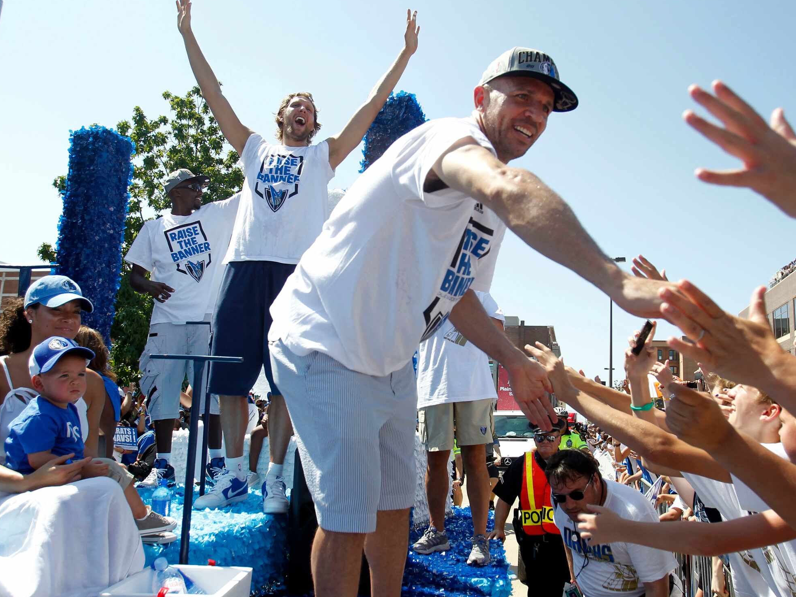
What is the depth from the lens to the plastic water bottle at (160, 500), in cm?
401.2
